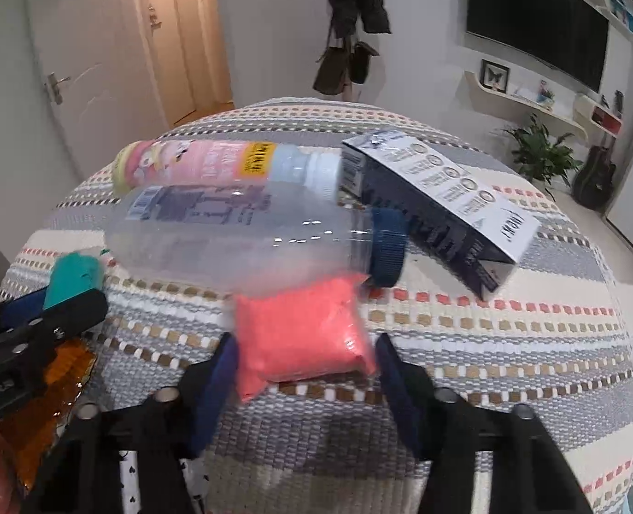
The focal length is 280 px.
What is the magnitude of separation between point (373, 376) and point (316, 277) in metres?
0.053

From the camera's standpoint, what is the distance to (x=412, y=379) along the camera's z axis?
0.083 m

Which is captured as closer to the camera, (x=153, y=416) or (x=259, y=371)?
(x=153, y=416)

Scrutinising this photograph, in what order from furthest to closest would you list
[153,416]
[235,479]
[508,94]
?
[508,94], [235,479], [153,416]

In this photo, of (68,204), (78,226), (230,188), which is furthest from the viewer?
(68,204)

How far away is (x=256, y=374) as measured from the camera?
0.355 ft

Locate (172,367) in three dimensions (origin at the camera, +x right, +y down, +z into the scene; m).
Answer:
(-0.069, 0.053, 0.117)

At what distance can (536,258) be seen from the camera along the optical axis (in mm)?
164

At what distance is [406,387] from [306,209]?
0.266 feet

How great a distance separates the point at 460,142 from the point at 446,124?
60.85 inches

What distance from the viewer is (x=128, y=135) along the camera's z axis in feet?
5.167

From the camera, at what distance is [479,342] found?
12.7 centimetres

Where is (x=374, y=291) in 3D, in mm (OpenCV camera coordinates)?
(31, 18, 149)

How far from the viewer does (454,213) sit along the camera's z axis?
134 mm

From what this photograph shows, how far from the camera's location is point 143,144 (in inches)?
6.24

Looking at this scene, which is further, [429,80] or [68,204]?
[429,80]

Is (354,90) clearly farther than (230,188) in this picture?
Yes

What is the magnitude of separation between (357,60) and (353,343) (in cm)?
138.6

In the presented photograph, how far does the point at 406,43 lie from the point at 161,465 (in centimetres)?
174.3

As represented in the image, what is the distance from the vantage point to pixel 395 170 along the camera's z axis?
0.152m

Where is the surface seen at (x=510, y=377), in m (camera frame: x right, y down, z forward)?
(0.102, 0.061, 0.112)

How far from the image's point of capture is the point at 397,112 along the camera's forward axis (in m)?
1.497

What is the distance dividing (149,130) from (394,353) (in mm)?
2434
